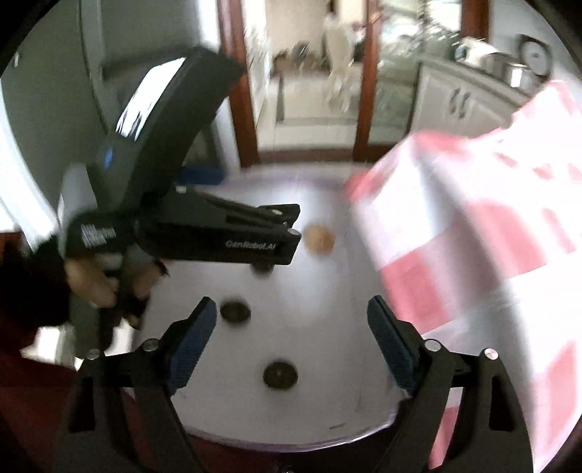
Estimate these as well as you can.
| the spot at pixel (281, 367) vs the spot at pixel (385, 135) nearer camera | the spot at pixel (281, 367) |
| proximity winner the spot at pixel (115, 133) vs the spot at pixel (437, 163) | the spot at pixel (115, 133) |
| shallower of the spot at pixel (361, 218) and the spot at pixel (213, 101) | the spot at pixel (213, 101) |
| the spot at pixel (454, 296) range from camera | 4.1 inches |
